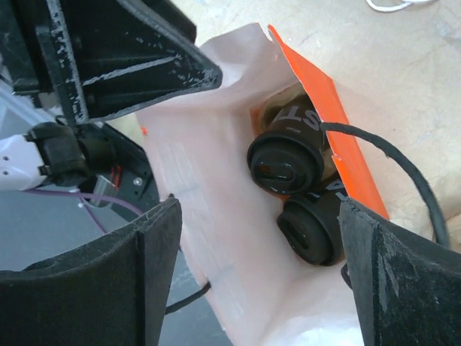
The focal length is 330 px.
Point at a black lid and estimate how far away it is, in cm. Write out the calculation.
Position in the image: (301, 227)
Edges: (286, 204), (324, 263)
Span in pixels = √((324 - 286)² + (263 - 204)²) = 70 px
Physical span ≈ 7.9 cm
Depth = focal length · physical span / span in pixels = 330 · 7.9 / 70 = 37.2 cm
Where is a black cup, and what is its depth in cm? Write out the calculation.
Position in the image: (285, 161)
Edges: (271, 120), (307, 189)
Span in pixels = √((307 - 271)² + (189 - 120)²) = 78 px
Physical span ≈ 8.6 cm
Depth = focal length · physical span / span in pixels = 330 · 8.6 / 78 = 36.4 cm
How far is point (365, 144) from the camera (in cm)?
44.1
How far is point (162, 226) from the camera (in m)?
0.119
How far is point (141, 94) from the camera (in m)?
0.172
